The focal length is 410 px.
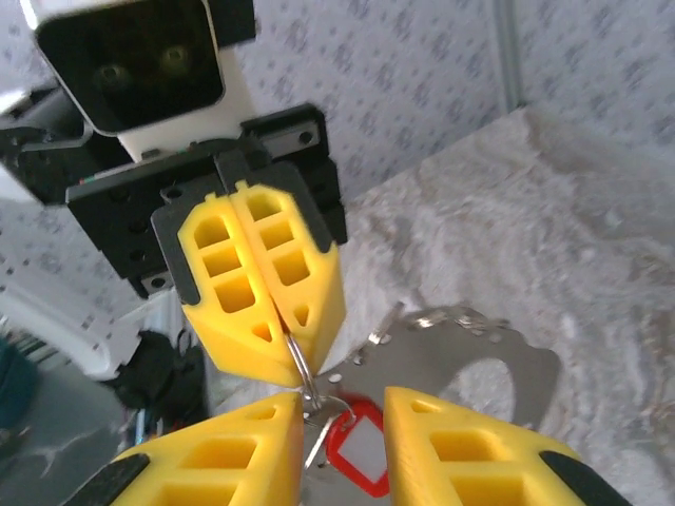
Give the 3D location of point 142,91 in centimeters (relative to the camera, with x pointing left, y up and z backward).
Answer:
(5.7, 4.8, -12.0)

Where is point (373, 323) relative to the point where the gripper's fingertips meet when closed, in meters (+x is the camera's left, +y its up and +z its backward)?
(-0.048, -0.062, -0.483)

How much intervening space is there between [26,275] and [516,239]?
596 mm

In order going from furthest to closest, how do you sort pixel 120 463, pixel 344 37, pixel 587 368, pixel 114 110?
pixel 344 37 → pixel 587 368 → pixel 114 110 → pixel 120 463

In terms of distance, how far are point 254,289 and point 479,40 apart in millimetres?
806

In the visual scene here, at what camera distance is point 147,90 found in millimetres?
120

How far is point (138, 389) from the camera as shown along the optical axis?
501 mm

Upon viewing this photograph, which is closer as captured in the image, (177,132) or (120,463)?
(120,463)

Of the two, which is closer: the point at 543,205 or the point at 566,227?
the point at 566,227

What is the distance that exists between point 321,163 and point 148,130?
7.1 cm

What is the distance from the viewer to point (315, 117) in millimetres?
172

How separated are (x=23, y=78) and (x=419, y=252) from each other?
24.33 inches

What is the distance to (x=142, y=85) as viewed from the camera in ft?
0.389

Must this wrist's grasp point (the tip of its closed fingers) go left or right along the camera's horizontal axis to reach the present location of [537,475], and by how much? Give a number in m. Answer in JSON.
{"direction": "right", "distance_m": 0.027}

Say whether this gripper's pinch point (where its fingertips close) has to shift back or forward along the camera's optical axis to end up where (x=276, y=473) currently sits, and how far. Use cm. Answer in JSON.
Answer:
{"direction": "back", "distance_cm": 3.1}

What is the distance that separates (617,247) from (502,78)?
1.497 feet

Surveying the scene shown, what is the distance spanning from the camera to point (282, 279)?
13.3 cm

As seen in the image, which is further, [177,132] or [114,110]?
[177,132]

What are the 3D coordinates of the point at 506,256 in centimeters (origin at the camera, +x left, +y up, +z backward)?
(-23.1, -0.4, -56.5)

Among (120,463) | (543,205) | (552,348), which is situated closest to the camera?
(120,463)

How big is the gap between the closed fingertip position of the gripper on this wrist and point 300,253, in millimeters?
54

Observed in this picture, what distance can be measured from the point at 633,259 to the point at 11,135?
60.3 centimetres

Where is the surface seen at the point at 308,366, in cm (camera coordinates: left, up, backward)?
(0.9, -3.3, -12.0)

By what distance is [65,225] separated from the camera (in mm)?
711

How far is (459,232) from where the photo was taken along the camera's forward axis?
632 millimetres

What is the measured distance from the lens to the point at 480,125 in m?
0.866

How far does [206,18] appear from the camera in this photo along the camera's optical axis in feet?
0.365
